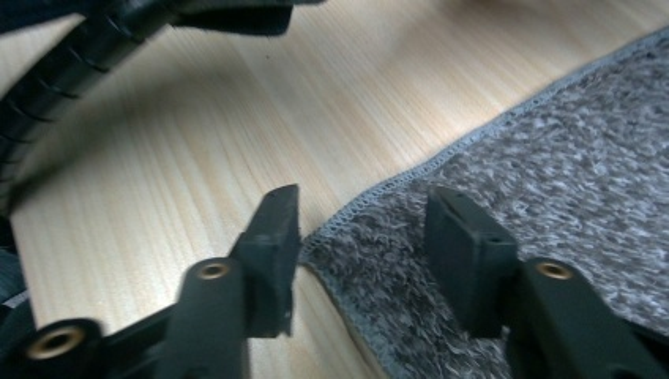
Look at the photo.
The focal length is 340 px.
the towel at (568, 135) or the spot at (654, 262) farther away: the towel at (568, 135)
